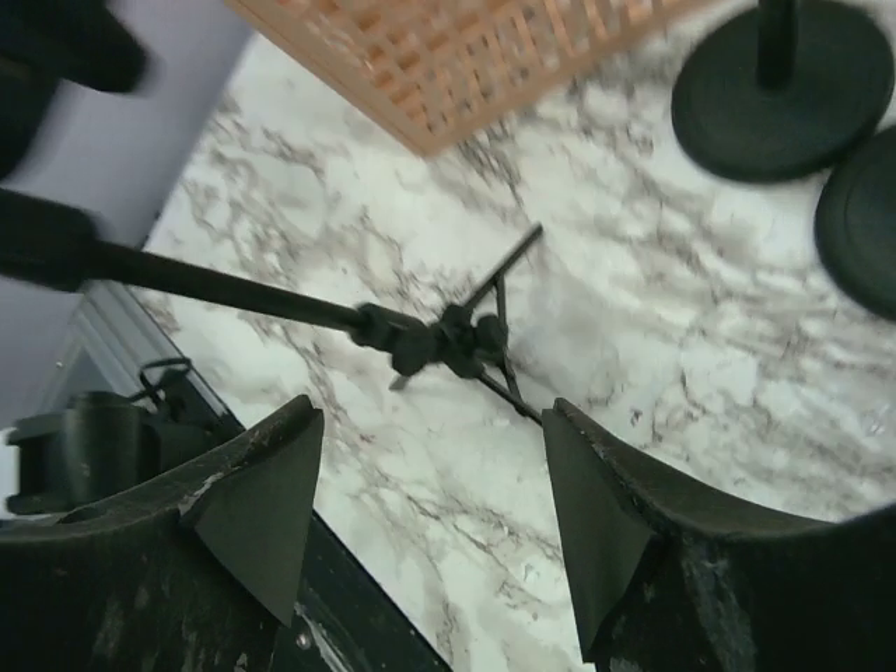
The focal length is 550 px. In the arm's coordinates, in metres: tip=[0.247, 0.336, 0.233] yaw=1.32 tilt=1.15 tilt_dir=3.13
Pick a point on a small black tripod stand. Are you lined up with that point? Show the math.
Small black tripod stand: pixel (51, 245)
Spot straight below the gripper: (612, 436)
Offset right in the picture ≈ -0.068 m
Offset up in the picture ≈ 0.039 m
Picture right, in the arm's axes = (cos(yaw), sin(yaw)) = (cos(1.32), sin(1.32)) = (0.248, 0.969)
Picture up, in the arm's axes = (-sin(yaw), cos(yaw)) = (-0.969, 0.248)
Move = offset right × picture right + offset up × picture up = -0.068 × (0.248, 0.969) + 0.039 × (-0.969, 0.248) = (-0.055, -0.056) m
New position = tip + move = (0.247, 0.336) + (-0.055, -0.056) = (0.192, 0.280) m
Length of the move = √((-0.055)² + (-0.056)²) = 0.078 m
Lined up (within 0.02 m)? 0.078 ≥ 0.02, so no
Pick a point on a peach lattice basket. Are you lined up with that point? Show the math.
Peach lattice basket: pixel (434, 69)
Spot straight below the gripper: (612, 436)
Offset right in the picture ≈ -0.072 m
Offset up in the picture ≈ 0.226 m
Picture right, in the arm's axes = (cos(yaw), sin(yaw)) = (cos(1.32), sin(1.32)) = (0.248, 0.969)
Picture up, in the arm's axes = (-sin(yaw), cos(yaw)) = (-0.969, 0.248)
Move = offset right × picture right + offset up × picture up = -0.072 × (0.248, 0.969) + 0.226 × (-0.969, 0.248) = (-0.237, -0.014) m
New position = tip + move = (0.247, 0.336) + (-0.237, -0.014) = (0.010, 0.322) m
Length of the move = √((-0.237)² + (-0.014)²) = 0.237 m
Lined up (within 0.02 m)? 0.237 ≥ 0.02, so no
